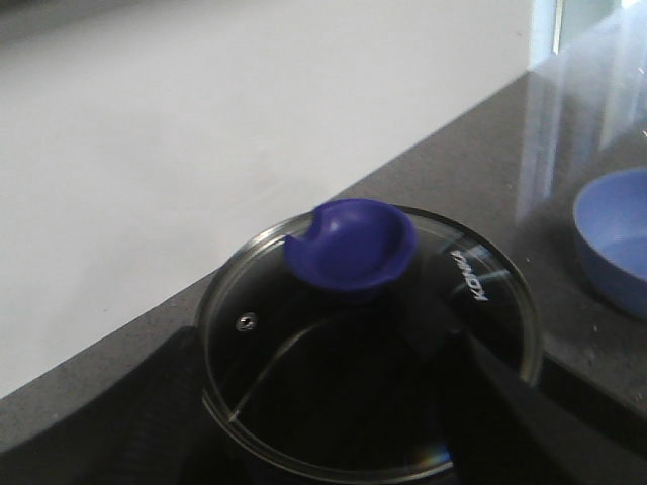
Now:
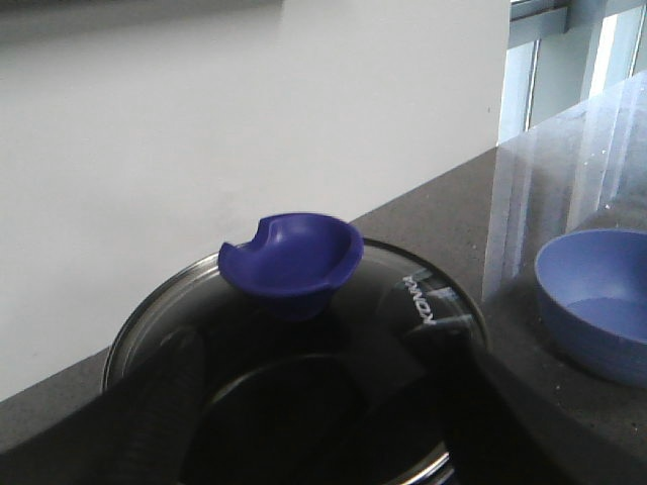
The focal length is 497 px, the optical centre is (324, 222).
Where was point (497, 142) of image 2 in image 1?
[529, 66]
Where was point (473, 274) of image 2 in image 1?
[507, 215]
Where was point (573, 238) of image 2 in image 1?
[610, 182]
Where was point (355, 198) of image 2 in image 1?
[386, 142]
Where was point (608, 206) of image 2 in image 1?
[645, 133]
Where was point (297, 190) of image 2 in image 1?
[329, 140]
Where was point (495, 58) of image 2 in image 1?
out of view
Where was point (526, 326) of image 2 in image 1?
[561, 266]
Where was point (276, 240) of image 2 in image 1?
[331, 229]
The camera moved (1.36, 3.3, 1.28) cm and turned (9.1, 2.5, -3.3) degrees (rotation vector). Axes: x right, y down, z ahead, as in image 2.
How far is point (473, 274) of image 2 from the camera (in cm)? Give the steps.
In image 1: (507, 215)
Lens distortion: small
Corrected for the turn = (507, 215) rotated by (-9.1, -2.5, 3.3) degrees = (483, 304)
Disparity in y = 304 − 274 = 30 px
Pixels from centre = 304 − 222 = 82 px
Depth = (focal length × move down − pixels from centre × move ahead) / disparity = (497 × 3.3 − 82 × 1.28) / 30 = (1640.1 − 104.96) / 30 = 1535.14 / 30 = 51.2 cm
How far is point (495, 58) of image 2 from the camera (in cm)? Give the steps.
In image 1: out of view, so can't triangulate
Depth by eye ≈ 72.4 cm
